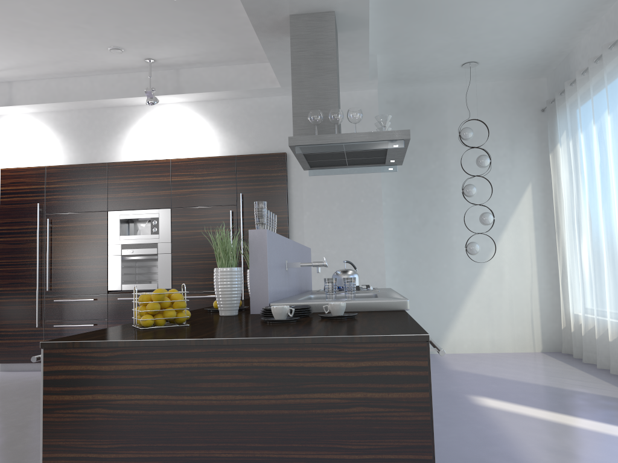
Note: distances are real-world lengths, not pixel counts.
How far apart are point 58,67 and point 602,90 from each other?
580 centimetres

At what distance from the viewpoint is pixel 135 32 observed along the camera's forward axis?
530cm

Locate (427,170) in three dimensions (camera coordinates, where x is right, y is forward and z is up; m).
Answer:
(1.55, 7.01, 0.79)

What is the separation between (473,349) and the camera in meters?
6.77

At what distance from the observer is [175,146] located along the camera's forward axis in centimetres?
651

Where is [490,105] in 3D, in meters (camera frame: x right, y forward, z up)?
(2.37, 6.99, 1.64)

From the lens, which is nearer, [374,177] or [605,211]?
[605,211]

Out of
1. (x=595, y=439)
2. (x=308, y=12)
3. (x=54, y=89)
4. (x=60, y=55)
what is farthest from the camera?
(x=54, y=89)

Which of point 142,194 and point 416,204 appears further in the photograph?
point 416,204

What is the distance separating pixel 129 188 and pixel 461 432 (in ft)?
15.5

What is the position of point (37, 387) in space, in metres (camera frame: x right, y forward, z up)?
(-2.75, 5.41, -1.58)

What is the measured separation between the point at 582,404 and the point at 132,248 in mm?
4927

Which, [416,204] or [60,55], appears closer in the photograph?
[60,55]

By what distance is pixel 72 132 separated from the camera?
21.9 ft

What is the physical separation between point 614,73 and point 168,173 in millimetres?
4799

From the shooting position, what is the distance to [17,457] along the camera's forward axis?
3.24 meters

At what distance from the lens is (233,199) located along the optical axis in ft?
20.7

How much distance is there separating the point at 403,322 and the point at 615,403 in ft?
9.78

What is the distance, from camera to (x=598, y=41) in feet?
17.6

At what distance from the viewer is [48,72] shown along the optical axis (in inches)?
246

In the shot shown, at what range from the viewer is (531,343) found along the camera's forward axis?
670cm

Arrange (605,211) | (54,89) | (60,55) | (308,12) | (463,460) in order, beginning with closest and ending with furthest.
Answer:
(463,460) → (308,12) → (605,211) → (60,55) → (54,89)

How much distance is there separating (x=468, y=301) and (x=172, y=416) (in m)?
5.68
